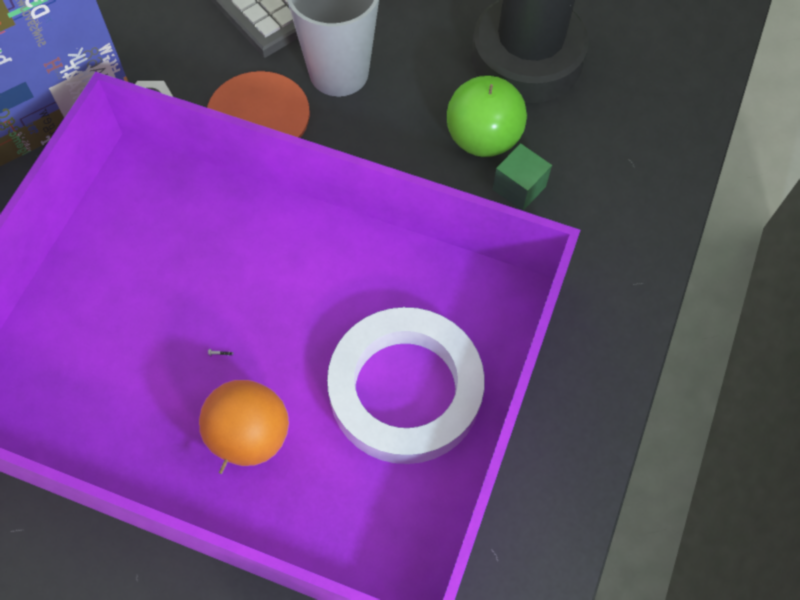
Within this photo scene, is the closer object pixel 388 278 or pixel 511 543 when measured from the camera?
pixel 511 543

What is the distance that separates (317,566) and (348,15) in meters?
0.461

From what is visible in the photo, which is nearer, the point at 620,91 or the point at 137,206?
the point at 137,206

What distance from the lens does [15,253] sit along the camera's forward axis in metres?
0.695

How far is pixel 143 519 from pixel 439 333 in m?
0.246

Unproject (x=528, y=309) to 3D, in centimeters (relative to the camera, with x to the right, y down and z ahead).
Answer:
(10.1, 0.7, 72.2)

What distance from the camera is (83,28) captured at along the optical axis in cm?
71.5

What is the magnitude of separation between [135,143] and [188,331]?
0.186 m

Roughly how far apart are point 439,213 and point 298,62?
0.740 feet

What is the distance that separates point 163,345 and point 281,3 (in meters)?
0.341

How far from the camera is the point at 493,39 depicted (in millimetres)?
799

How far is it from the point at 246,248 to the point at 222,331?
0.075 meters

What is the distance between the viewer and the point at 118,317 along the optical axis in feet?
2.347

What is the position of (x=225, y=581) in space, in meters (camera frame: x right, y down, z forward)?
(-0.120, 0.194, 0.633)

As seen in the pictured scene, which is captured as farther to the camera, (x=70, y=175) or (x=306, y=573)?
(x=70, y=175)

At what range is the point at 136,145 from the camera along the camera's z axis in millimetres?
785

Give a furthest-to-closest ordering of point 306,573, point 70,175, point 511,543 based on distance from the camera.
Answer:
point 70,175 > point 511,543 > point 306,573

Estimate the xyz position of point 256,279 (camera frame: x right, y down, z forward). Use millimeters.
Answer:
(-114, -16, 731)

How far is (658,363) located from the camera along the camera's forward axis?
0.707 m

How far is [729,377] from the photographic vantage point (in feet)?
4.721

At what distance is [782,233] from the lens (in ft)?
4.717

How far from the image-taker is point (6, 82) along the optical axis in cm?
71.2

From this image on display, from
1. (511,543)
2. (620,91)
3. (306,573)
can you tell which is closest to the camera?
(306,573)
